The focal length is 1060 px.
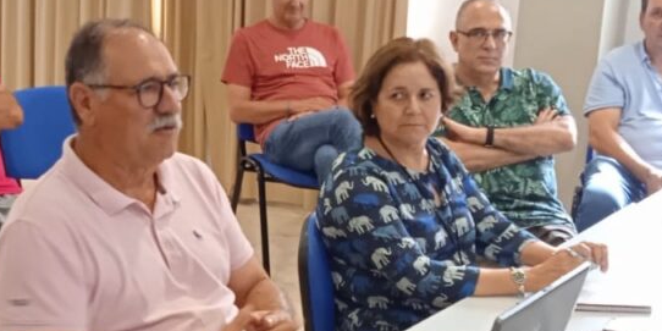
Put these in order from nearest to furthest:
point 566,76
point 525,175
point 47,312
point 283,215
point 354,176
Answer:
point 47,312
point 354,176
point 525,175
point 566,76
point 283,215

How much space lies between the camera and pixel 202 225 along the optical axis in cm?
193

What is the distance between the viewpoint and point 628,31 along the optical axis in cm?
480

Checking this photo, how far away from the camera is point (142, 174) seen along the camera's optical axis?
1832mm

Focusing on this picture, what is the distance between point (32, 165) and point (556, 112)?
5.94ft

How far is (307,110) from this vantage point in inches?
179

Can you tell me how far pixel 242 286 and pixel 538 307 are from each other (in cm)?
74

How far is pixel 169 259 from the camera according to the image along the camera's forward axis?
5.90 feet

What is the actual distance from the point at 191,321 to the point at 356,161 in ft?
2.12

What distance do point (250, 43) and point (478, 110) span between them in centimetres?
144

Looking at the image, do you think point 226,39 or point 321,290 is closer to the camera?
point 321,290

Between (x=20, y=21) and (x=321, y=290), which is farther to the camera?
(x=20, y=21)

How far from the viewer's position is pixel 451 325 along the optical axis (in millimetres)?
2034

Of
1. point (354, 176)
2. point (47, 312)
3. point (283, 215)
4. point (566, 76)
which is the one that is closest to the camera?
point (47, 312)

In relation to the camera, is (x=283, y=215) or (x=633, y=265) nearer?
(x=633, y=265)

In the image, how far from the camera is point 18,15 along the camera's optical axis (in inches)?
245

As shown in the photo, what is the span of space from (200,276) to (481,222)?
95 cm

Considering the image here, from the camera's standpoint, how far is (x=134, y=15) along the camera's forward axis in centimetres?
579

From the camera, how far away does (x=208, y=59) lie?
582 cm

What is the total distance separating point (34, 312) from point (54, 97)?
92.1 inches

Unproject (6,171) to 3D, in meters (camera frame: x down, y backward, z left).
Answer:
(0.02, -3.65, 1.15)

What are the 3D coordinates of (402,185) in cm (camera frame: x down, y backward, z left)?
(4, -234, -15)

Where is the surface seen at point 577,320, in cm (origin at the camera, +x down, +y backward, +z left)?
(30, -210, -48)
